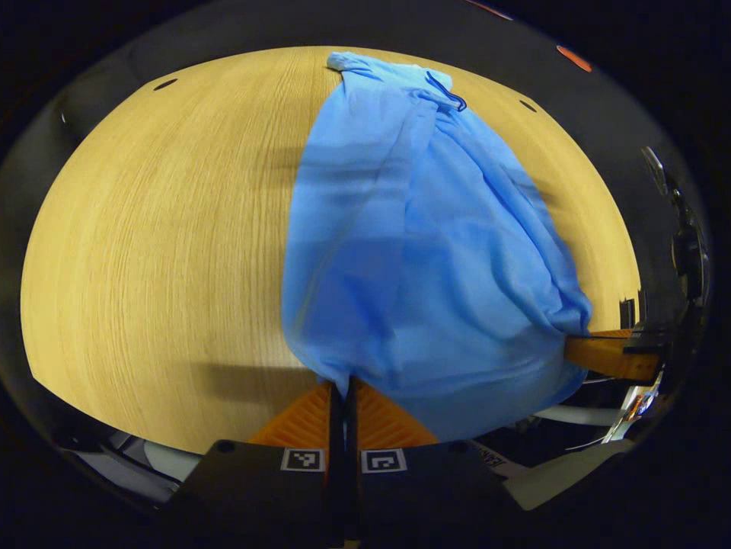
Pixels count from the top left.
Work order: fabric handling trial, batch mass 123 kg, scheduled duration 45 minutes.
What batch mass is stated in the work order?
The stated batch mass is 123 kg.
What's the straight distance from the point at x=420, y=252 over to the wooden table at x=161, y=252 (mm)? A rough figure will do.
Straight line: 200 mm.
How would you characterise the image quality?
The table is brightly lit and the image is reasonably clear, with strong wide-angle distortion and dark edges.
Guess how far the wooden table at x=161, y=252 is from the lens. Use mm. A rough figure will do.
141 mm, roughly.
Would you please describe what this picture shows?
A fisheye view shows a light blue piece of fabric with a dark drawstring lying on a wooden table while orange-tipped grippers hold its lower edge.
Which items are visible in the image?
Visible are a wooden table, a light blue cloth item with a dark cord, orange gripper fingers, and two black-and-white square markers.
